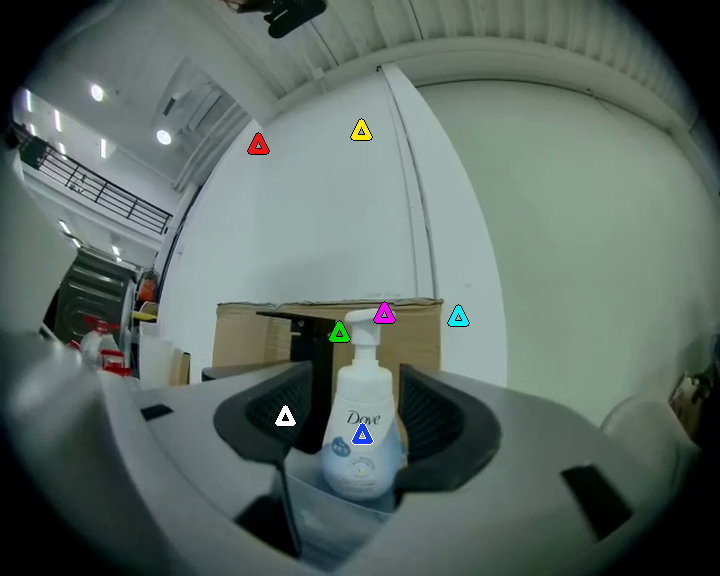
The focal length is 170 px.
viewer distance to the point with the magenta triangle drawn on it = 11.9 centimetres
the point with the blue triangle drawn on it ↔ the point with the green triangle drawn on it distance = 16.6 centimetres
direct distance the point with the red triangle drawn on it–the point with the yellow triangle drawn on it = 116.3 centimetres
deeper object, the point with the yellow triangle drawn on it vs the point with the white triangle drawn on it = The point with the yellow triangle drawn on it
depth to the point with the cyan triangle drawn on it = 20.7 centimetres
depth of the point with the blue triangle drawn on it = 10.1 centimetres
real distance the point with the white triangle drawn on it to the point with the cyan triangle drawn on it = 22.4 centimetres
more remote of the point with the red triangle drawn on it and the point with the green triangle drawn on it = The point with the red triangle drawn on it
